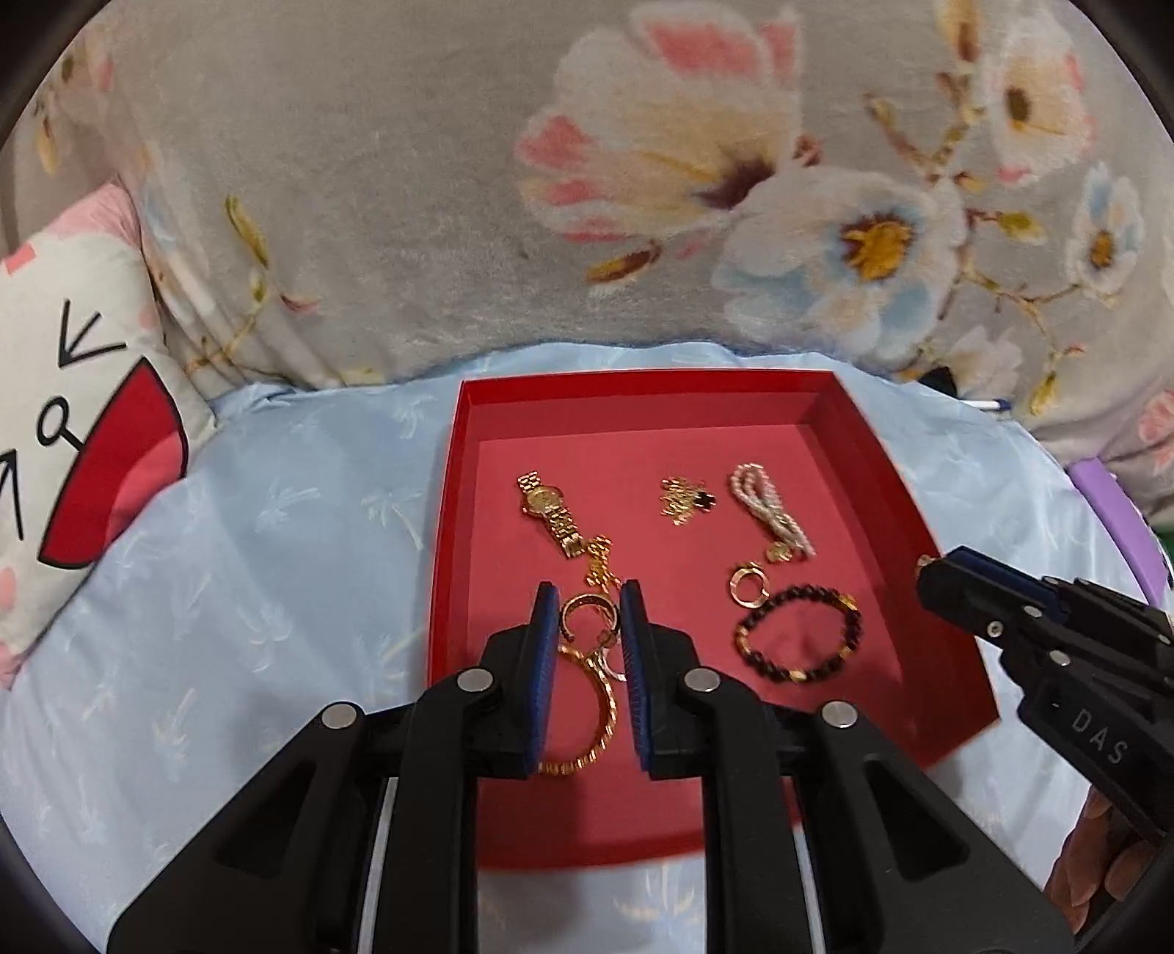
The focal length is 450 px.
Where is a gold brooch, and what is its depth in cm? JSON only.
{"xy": [683, 500], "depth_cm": 25.8}
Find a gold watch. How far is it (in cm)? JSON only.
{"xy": [551, 511], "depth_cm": 24.0}
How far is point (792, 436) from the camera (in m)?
0.294
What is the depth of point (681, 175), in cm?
23.7
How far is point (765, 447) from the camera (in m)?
0.286
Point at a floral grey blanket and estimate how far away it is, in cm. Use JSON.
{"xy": [588, 184], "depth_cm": 24.5}
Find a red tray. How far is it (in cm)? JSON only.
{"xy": [456, 514], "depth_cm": 21.1}
